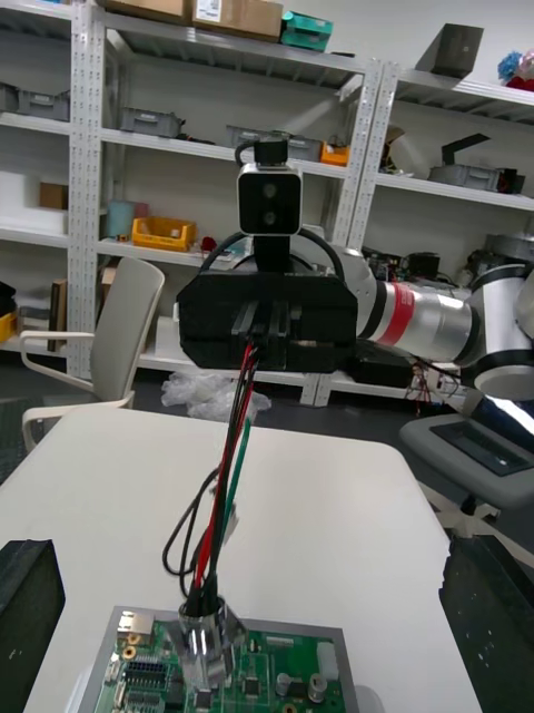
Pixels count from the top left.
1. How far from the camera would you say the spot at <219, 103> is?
273 cm
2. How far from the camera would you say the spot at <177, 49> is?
246 cm
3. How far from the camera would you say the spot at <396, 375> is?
297 cm
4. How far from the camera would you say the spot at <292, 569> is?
62 cm
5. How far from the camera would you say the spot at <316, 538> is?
68 cm
